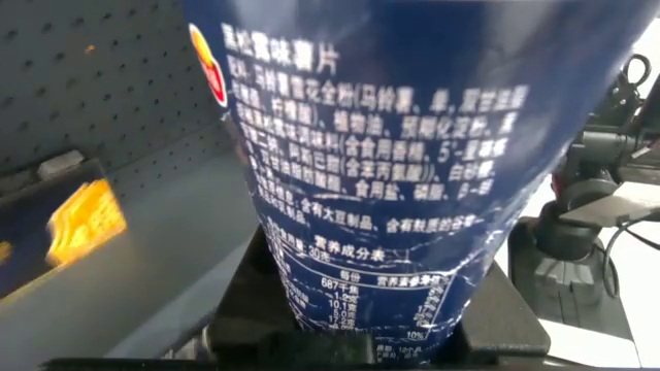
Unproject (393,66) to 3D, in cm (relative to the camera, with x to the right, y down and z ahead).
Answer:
(0.6, -1.2, 3.3)

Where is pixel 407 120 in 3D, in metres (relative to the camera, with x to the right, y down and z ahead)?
(0.009, -0.007, 0.036)

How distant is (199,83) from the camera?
17.00 inches

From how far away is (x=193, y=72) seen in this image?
0.418 meters

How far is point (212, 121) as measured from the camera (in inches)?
18.68

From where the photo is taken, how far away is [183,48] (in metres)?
0.393

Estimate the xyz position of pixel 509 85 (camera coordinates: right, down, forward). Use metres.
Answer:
(0.018, -0.010, 0.034)

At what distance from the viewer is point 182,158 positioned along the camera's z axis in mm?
456

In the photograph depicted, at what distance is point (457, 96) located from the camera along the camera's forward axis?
1.35 inches

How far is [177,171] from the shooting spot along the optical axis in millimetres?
456

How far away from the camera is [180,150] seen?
1.476ft

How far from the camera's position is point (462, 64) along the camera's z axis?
0.032 metres
